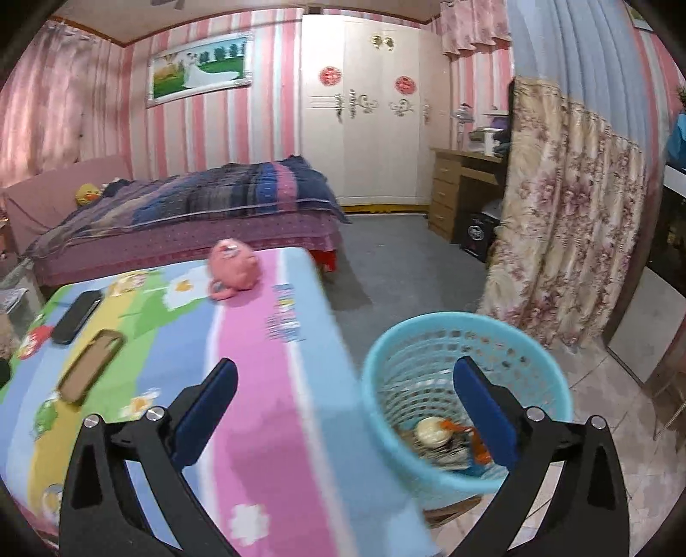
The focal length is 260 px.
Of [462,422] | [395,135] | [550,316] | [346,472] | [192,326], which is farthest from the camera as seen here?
[395,135]

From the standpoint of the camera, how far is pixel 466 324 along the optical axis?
343 millimetres

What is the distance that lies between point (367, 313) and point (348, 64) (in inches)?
89.87

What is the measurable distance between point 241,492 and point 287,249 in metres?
0.466

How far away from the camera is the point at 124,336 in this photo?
0.986 feet

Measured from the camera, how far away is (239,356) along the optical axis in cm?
29.5

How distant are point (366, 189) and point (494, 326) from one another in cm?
240.4

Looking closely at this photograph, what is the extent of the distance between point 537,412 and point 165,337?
1.334 feet

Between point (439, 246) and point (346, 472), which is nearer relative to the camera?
point (346, 472)

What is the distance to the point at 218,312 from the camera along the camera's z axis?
0.368 meters

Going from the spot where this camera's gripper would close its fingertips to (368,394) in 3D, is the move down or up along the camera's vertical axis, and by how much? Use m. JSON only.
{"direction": "down", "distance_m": 0.070}

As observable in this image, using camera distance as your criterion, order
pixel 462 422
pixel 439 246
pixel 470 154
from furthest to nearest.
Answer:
pixel 439 246 > pixel 470 154 > pixel 462 422

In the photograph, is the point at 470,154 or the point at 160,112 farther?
the point at 160,112

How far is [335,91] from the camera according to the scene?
6.506 ft

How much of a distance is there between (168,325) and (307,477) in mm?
302

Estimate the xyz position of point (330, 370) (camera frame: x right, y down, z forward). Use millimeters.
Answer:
(-15, 100, 286)

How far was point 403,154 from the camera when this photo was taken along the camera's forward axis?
2408 millimetres

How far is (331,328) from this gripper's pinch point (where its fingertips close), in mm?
225

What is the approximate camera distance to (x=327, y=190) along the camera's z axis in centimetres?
117.5

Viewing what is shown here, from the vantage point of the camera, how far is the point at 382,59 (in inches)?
73.99

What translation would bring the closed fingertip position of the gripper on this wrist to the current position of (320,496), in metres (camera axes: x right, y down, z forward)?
(-0.020, 0.136, 0.030)

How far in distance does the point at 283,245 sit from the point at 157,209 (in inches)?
26.36

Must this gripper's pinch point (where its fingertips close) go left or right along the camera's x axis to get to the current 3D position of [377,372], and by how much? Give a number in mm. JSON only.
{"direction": "right", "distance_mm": 36}

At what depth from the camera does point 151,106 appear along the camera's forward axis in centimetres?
194.6

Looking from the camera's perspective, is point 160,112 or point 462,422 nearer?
point 462,422

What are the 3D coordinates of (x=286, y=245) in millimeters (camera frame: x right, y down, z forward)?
(-260, -162, 1170)

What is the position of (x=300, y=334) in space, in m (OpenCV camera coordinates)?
(-0.055, 0.068, 0.331)
